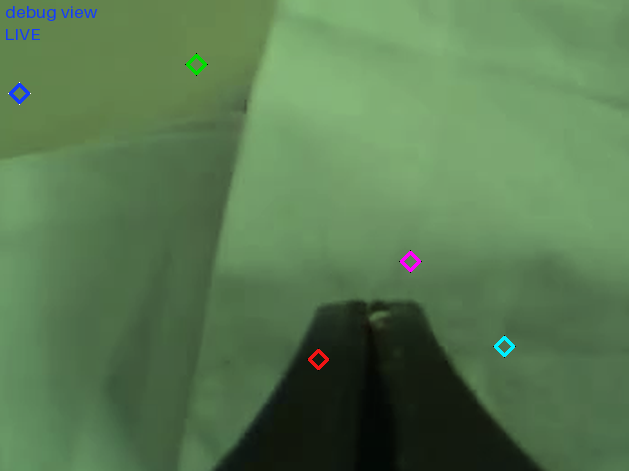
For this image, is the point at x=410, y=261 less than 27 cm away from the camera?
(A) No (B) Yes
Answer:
B
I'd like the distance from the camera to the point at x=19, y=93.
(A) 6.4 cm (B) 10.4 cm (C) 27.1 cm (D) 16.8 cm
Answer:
C
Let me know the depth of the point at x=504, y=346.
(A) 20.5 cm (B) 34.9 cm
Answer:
A
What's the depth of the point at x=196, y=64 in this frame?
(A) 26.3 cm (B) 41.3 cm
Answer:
A
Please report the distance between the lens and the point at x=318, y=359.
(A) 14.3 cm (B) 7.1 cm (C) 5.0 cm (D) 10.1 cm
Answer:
D
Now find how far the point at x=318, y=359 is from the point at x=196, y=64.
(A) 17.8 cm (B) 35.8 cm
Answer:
A
